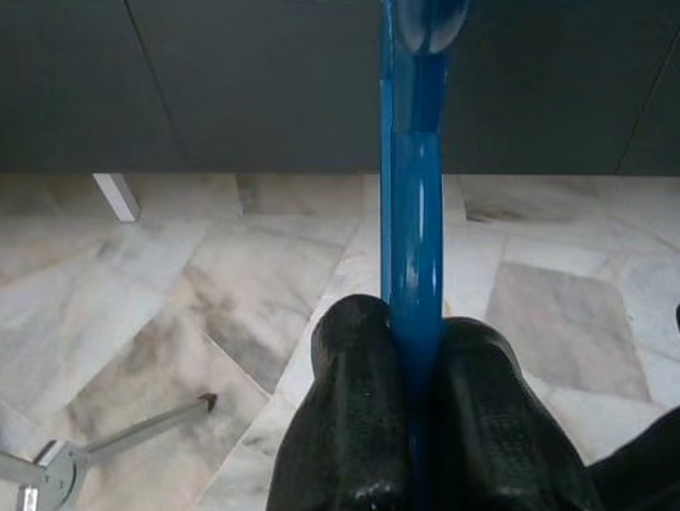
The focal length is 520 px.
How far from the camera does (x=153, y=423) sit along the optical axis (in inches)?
29.12

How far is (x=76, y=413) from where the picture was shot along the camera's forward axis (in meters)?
0.906

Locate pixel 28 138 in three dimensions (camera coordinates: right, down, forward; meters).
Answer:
(-0.552, -0.206, 0.948)

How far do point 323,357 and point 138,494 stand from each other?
0.871 meters

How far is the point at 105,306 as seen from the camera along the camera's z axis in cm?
106.1

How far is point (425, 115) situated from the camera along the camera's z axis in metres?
0.080

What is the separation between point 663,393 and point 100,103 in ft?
3.497

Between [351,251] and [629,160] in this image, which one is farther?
[351,251]

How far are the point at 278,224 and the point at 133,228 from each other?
335 millimetres

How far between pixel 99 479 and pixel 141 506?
8.9 centimetres

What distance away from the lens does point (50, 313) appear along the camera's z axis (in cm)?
105.9

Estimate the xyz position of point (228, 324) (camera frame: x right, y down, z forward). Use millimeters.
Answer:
(-215, 137, 1009)

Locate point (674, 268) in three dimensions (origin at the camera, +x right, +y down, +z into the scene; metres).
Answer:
(0.673, 0.026, 1.007)

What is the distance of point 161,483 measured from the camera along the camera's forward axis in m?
0.816

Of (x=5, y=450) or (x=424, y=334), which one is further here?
(x=5, y=450)

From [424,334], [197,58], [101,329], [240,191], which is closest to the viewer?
[424,334]

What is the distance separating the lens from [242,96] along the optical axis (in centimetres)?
85.2

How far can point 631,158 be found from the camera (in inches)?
33.97

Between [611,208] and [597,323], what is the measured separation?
324 mm

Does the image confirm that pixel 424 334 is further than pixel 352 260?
No

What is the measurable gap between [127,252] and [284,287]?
0.375 meters

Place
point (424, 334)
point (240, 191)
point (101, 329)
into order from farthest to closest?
point (240, 191)
point (101, 329)
point (424, 334)

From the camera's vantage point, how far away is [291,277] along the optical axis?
1.075m
